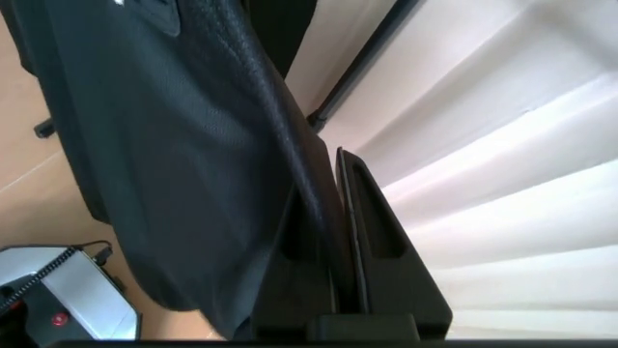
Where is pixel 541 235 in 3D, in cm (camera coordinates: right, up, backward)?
(50.7, -12.9, -65.9)

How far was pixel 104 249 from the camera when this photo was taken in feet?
2.738

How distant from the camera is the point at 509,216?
0.675 m

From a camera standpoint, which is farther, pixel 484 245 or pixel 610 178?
pixel 484 245

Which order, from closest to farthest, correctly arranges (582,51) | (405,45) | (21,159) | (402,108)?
(582,51) → (405,45) → (402,108) → (21,159)

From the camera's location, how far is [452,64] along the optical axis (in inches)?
22.51

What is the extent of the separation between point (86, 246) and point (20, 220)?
0.909ft

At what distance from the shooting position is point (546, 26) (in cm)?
43.6

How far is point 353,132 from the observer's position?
0.815 metres

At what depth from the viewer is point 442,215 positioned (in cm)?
81.1

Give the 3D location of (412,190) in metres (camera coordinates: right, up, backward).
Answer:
(0.281, -0.041, -0.821)

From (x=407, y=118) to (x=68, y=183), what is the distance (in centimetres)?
105.8

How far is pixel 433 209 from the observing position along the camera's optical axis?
82.2cm

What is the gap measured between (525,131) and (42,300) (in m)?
1.104

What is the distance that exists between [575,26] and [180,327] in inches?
48.75

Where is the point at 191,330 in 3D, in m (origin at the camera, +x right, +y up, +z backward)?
(-0.394, -0.529, -1.051)

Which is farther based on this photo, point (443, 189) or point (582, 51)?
point (443, 189)

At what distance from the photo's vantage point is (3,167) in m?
0.932

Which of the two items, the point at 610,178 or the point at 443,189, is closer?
the point at 610,178

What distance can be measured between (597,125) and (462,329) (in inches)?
39.09

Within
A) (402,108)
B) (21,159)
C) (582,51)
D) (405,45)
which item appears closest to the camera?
(582,51)

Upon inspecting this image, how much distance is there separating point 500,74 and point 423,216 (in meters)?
0.457

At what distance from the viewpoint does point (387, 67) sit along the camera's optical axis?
591mm
